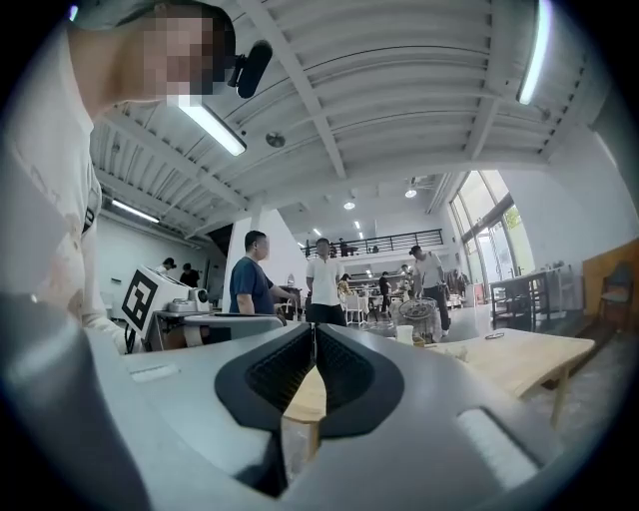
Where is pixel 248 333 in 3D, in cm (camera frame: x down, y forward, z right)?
(8.8, 14.1, -7.4)

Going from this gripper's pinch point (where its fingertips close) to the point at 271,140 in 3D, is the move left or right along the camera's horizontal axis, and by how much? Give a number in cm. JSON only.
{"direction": "left", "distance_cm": 43.6}

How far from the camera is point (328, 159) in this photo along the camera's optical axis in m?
1.849

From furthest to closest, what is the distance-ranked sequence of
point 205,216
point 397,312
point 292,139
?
point 205,216 > point 397,312 > point 292,139

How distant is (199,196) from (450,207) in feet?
27.670

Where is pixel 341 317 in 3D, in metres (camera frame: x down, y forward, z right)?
(0.823, 1.758, 0.299)

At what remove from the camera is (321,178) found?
2069 millimetres

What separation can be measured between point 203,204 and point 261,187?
1474 millimetres

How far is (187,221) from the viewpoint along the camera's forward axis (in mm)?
2969

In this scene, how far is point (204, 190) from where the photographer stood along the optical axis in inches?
88.76

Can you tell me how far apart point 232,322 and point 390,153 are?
233.7 centimetres

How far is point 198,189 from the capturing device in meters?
2.203

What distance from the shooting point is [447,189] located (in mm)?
4570

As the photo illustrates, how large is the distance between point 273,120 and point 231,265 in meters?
2.512

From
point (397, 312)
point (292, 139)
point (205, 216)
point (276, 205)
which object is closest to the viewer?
point (292, 139)

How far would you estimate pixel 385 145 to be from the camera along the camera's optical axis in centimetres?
158.4

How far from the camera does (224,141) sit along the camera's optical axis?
3.786ft

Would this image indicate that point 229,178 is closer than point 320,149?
No

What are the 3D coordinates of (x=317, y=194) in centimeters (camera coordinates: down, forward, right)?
(-85.3, 217.4, -1.0)

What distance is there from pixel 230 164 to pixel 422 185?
681.3cm

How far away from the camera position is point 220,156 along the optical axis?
5.387ft

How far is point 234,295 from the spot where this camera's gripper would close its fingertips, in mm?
1198

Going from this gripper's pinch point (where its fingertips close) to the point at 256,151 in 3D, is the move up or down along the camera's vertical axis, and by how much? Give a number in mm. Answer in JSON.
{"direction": "up", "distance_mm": 1342}

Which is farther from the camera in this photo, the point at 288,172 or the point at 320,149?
the point at 288,172

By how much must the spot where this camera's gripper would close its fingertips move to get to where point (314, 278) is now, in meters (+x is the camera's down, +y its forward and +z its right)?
(0.285, 1.707, -0.038)

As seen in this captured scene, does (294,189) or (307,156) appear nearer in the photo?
(307,156)

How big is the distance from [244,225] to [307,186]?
1.686 metres
